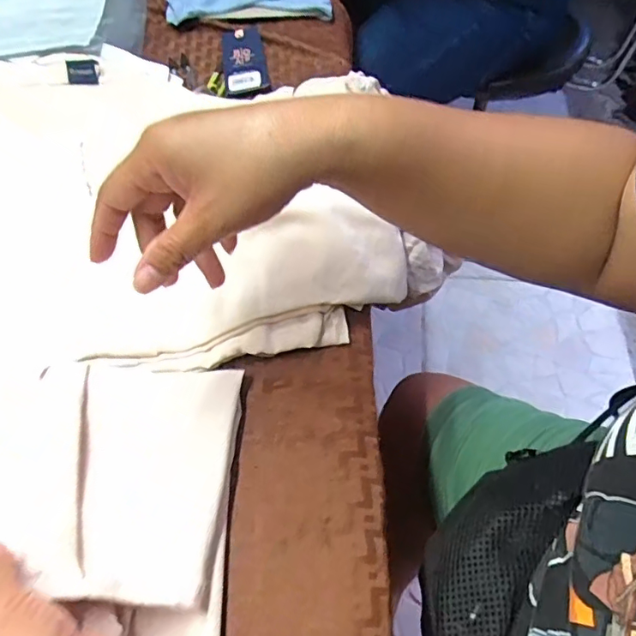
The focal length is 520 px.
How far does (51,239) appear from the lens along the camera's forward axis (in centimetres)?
40.4

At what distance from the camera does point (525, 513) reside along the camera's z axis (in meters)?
0.337

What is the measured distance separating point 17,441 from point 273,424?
0.492 ft

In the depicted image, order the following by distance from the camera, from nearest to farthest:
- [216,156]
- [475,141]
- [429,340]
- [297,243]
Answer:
1. [216,156]
2. [475,141]
3. [297,243]
4. [429,340]

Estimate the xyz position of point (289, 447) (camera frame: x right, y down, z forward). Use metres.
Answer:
(-0.018, 0.082, 0.329)

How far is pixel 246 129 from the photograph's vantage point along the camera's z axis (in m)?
0.235

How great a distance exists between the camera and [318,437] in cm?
33.1

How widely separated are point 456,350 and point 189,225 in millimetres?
951

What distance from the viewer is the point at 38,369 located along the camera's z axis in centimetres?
34.1

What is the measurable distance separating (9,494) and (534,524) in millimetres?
310

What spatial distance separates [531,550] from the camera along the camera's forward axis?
330 mm

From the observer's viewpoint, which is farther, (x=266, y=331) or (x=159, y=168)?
(x=266, y=331)

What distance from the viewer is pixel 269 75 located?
594mm

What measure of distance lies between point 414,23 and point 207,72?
410mm

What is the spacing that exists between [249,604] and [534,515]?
0.606 ft

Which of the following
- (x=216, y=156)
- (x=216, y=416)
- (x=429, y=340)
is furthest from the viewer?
(x=429, y=340)

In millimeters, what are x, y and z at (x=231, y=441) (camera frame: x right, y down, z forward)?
(-55, 78, 331)

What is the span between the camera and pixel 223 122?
240 millimetres

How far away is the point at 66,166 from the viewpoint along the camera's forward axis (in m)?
0.444

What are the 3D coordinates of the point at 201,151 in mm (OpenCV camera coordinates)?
(-53, -75, 237)

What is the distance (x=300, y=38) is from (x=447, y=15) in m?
0.315

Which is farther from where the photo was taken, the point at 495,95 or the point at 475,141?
the point at 495,95
